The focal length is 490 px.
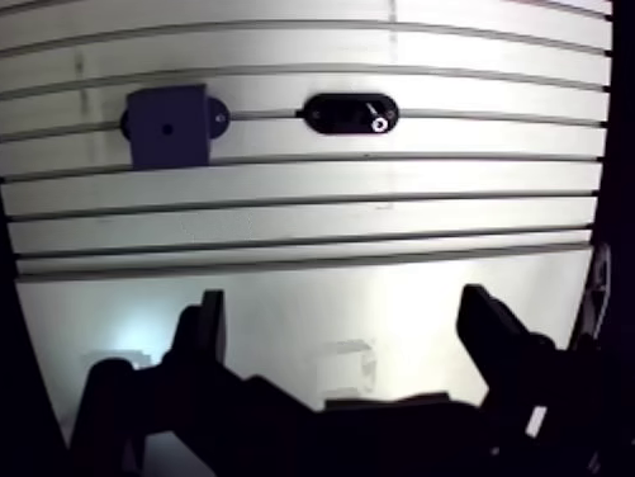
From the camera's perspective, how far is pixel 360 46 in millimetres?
503

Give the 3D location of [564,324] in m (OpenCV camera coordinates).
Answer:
(0.387, 0.129, 0.677)

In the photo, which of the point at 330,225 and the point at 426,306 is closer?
the point at 330,225

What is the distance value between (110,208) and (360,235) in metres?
0.297

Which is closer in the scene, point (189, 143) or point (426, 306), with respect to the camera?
point (189, 143)

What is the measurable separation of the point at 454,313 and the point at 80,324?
0.490 m

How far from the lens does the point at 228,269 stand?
22.28 inches

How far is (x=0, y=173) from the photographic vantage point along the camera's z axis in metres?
0.480

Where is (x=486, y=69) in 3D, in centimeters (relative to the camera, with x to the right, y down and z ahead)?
(20.5, -20.0, 53.2)

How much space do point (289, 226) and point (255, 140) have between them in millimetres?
108

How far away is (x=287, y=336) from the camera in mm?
608

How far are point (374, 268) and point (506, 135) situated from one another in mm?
237

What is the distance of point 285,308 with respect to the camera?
0.593 metres

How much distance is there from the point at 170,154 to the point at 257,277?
7.60 inches

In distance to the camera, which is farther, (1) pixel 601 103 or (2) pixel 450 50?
(1) pixel 601 103

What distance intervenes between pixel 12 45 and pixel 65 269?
11.02 inches

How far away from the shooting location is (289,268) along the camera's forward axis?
0.577 metres

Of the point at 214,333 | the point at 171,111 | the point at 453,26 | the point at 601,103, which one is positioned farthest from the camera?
the point at 601,103

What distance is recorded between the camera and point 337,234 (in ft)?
1.897

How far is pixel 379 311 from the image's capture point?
616 mm

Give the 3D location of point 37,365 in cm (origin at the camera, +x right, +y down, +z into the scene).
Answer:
(-38.3, 17.8, 57.6)

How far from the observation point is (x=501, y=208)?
60.4 cm

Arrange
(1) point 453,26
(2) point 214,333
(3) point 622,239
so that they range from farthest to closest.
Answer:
1. (3) point 622,239
2. (1) point 453,26
3. (2) point 214,333
